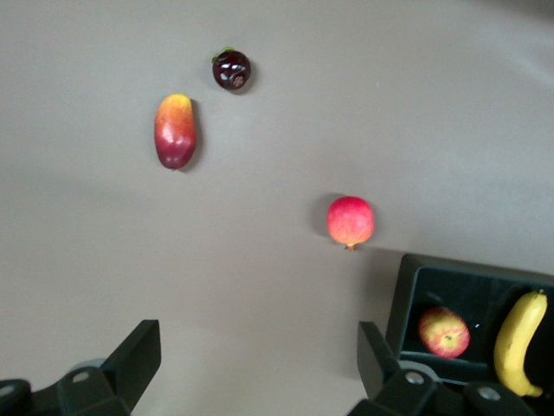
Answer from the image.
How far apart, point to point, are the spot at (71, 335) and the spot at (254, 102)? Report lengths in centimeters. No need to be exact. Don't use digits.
fifty-seven centimetres

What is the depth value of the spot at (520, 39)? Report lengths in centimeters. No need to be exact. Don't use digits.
fifty-two centimetres

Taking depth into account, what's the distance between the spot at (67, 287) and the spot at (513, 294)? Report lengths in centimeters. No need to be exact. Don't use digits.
eighty-one centimetres

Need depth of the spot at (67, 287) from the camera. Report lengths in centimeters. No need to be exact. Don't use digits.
sixty-four centimetres

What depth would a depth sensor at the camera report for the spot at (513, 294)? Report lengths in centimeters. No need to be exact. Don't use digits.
fifty-seven centimetres

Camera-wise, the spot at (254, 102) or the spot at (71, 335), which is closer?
the spot at (254, 102)

